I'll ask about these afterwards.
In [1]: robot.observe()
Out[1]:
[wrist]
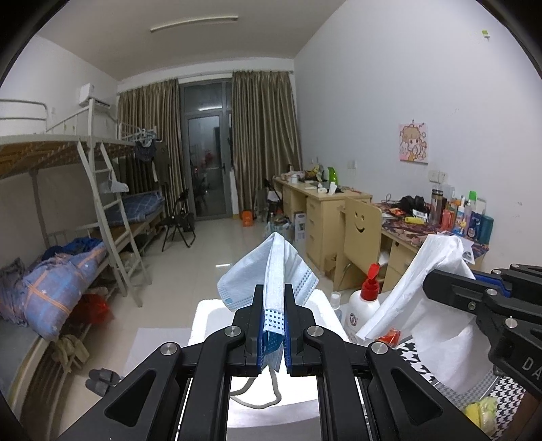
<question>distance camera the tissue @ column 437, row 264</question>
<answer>0.10 meters</answer>
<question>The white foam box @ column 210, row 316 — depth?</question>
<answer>0.25 meters</answer>
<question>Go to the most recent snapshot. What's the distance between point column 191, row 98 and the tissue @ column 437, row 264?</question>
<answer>4.14 meters</answer>
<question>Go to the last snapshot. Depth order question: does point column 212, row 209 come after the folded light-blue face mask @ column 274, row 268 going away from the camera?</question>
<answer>yes</answer>
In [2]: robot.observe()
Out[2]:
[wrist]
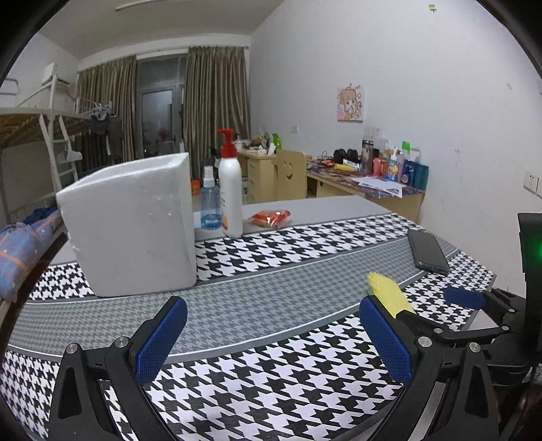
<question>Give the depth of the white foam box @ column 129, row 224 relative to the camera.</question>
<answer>0.19 meters</answer>
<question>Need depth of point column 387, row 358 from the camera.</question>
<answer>0.07 meters</answer>
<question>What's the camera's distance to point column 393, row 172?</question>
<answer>1.01 meters</answer>
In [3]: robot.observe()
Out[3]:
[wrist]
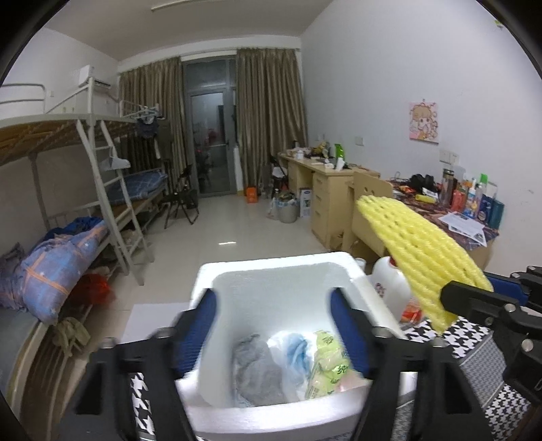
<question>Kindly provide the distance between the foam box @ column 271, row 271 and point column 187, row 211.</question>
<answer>3.14 meters</answer>
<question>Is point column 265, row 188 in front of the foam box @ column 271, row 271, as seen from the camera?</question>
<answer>no</answer>
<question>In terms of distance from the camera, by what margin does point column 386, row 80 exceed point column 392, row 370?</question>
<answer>1.19 meters</answer>
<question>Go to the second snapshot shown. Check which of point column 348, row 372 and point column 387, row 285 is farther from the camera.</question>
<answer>point column 387, row 285</answer>
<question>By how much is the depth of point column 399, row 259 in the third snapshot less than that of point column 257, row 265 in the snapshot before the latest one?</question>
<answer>0.20 meters</answer>
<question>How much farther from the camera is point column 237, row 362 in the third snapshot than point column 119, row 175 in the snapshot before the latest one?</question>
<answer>0.06 meters</answer>
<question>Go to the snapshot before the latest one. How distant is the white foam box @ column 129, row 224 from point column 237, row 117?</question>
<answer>3.82 meters</answer>
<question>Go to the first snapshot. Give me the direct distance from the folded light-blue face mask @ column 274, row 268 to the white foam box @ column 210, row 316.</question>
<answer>0.17 meters</answer>
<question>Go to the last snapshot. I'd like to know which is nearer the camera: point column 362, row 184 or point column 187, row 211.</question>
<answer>point column 362, row 184</answer>
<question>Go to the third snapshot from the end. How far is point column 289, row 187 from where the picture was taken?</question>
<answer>2.61 meters</answer>
